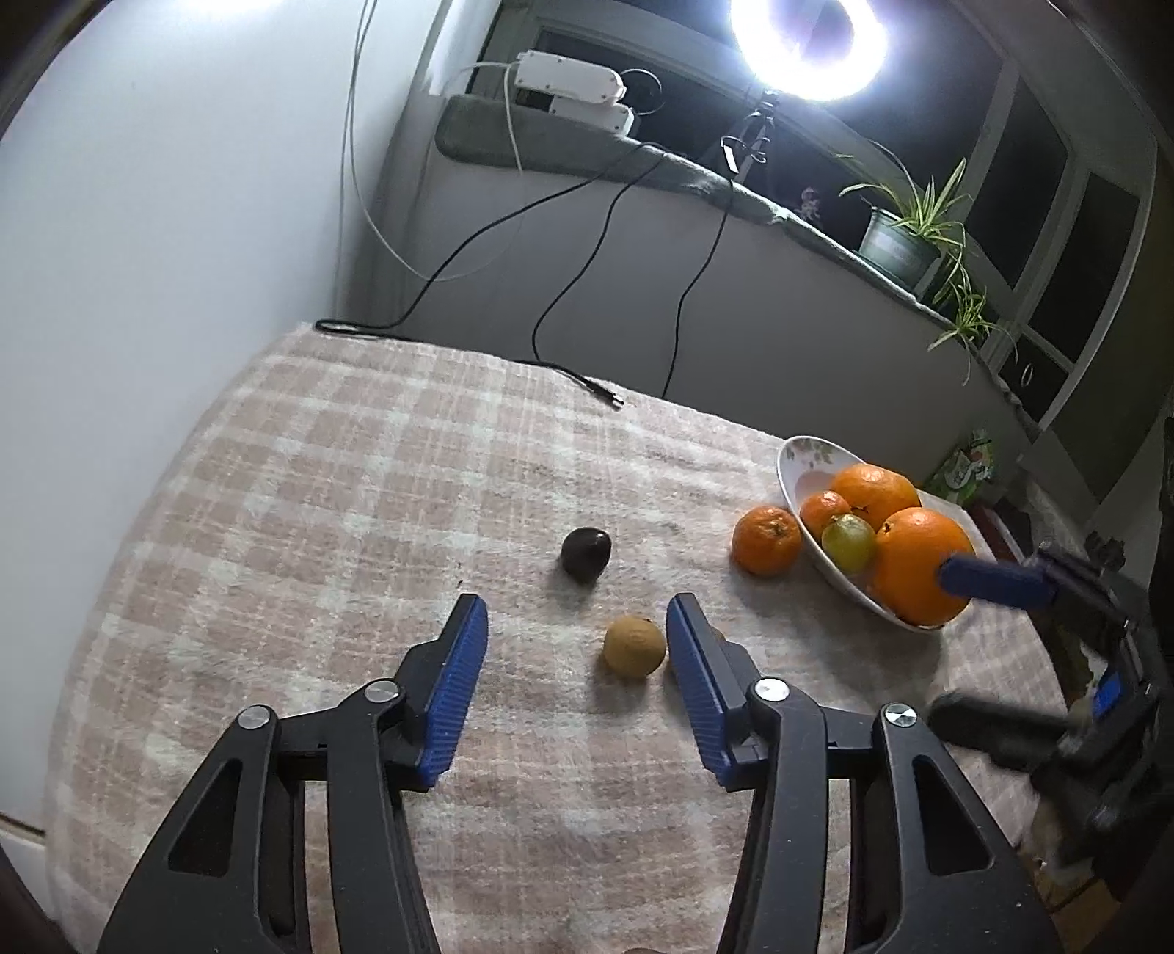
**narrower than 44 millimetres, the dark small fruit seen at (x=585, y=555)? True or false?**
true

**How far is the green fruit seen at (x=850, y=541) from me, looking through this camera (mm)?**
216 millimetres

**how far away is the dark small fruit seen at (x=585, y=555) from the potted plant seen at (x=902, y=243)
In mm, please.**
776 millimetres

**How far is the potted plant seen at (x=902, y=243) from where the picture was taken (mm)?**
530 millimetres

